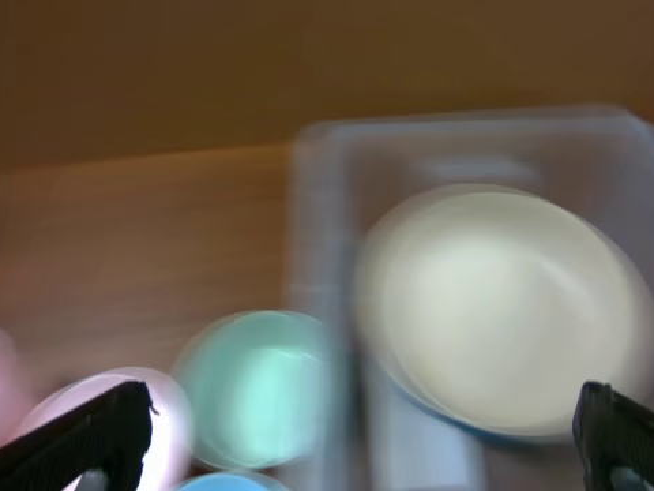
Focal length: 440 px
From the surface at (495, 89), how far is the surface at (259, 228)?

about 31.7 centimetres

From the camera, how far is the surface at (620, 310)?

about 31.9 centimetres

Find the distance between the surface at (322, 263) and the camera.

about 32.1 centimetres

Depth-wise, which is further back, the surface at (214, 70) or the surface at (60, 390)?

the surface at (214, 70)

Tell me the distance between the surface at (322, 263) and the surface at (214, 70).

about 28.1 centimetres

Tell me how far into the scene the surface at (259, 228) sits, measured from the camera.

about 49.0 centimetres

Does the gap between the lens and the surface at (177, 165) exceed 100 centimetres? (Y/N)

N

